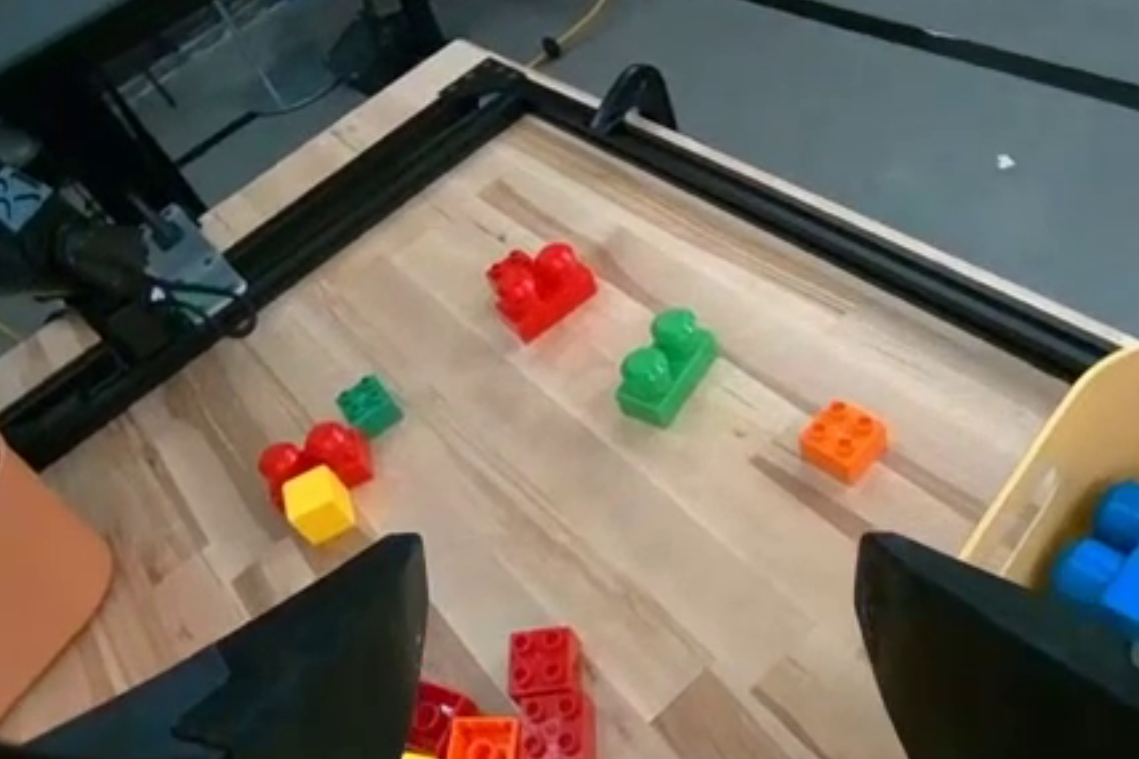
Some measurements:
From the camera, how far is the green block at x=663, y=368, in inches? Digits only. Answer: 19.3
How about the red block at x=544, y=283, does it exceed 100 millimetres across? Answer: No
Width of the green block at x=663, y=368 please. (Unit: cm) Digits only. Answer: 3.9
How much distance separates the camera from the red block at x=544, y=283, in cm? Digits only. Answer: 57.7
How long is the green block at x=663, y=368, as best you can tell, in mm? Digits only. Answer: 66
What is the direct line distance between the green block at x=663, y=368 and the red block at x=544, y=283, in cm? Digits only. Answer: 12.8
